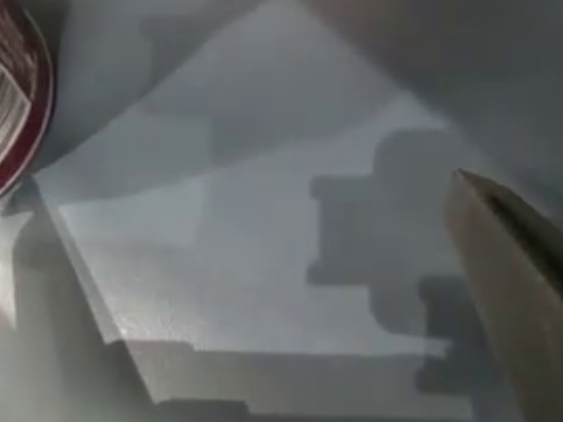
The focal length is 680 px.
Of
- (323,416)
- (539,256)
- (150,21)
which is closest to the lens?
(539,256)

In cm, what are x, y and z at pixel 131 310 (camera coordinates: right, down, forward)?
(-3.5, 2.4, 15.5)

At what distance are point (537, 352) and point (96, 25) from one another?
0.427ft

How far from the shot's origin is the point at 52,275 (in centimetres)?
15.6

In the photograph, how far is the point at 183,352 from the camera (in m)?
0.15

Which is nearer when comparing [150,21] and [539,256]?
[539,256]

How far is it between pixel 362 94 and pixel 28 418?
0.369ft

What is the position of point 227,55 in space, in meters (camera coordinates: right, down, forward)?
(-0.014, -0.040, 0.175)

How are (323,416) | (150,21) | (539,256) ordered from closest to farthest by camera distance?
(539,256) < (323,416) < (150,21)

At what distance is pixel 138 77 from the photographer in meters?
0.17

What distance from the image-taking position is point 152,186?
0.16 meters

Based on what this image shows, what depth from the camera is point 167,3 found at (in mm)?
178

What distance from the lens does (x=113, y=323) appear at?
0.15 meters

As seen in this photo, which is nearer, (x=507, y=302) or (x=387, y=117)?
(x=507, y=302)

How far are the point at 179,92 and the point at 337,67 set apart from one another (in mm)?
40

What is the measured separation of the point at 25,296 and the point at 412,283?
90 mm

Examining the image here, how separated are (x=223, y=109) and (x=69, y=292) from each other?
0.06 meters

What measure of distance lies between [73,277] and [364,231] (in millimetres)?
69

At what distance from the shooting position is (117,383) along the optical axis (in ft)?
0.49

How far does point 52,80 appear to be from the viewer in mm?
165

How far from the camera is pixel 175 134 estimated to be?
0.552 ft

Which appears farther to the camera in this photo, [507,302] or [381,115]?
[381,115]

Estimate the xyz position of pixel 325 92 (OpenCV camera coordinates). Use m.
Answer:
(0.010, -0.030, 0.175)
